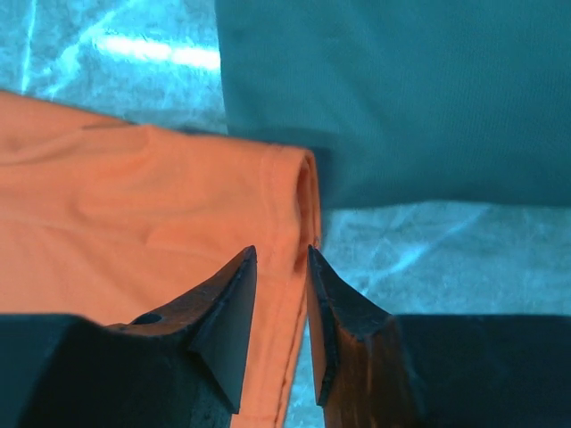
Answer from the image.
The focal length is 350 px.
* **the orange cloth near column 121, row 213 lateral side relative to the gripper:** left
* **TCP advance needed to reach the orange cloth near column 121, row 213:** 55 mm
